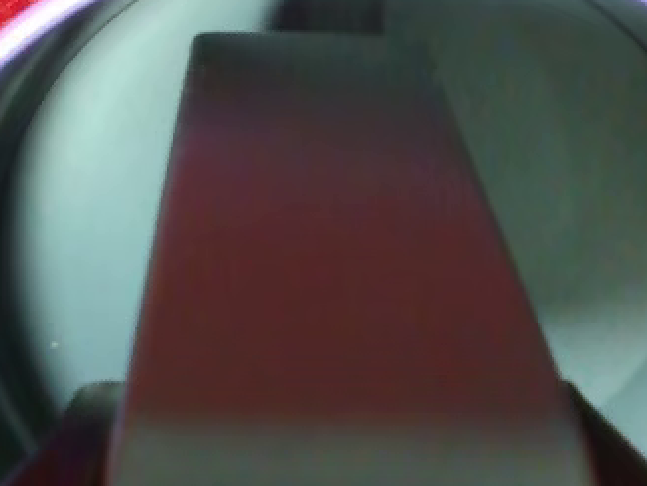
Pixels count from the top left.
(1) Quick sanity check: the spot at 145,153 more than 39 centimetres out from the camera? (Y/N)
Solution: N
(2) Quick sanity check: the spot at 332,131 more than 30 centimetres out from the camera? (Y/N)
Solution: N
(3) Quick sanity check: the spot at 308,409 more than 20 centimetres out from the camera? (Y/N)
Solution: N
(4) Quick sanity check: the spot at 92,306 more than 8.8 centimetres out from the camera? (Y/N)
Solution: Y
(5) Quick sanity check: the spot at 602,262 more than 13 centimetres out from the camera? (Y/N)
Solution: Y
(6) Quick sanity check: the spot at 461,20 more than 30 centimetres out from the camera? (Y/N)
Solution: N
